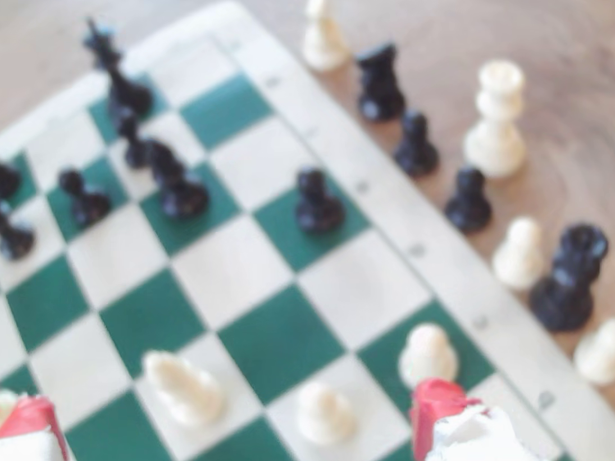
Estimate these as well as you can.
Figure out whether the pawn at (427, 353) or the spot at pixel (378, 283) is nearer the camera. -> pawn at (427, 353)
Depth to the spot at pixel (137, 182), please. Measure in cm. Round it. Leave out the unit. -> 29
